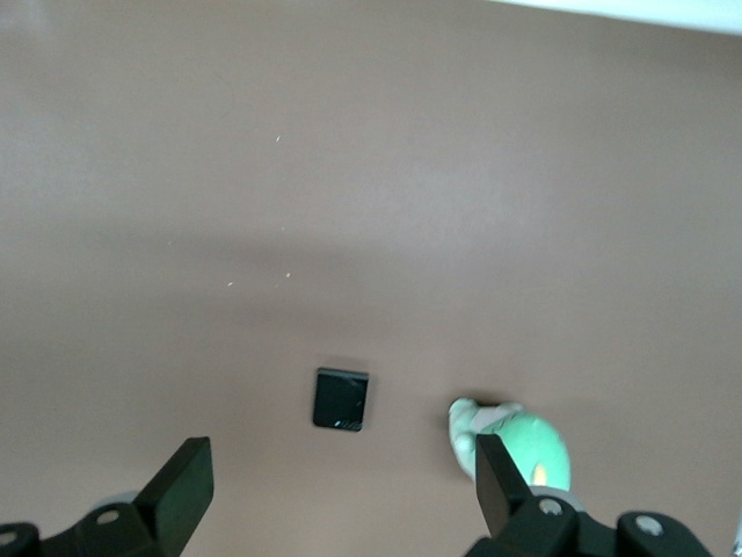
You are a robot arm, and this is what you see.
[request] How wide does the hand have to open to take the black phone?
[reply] roughly 68 mm
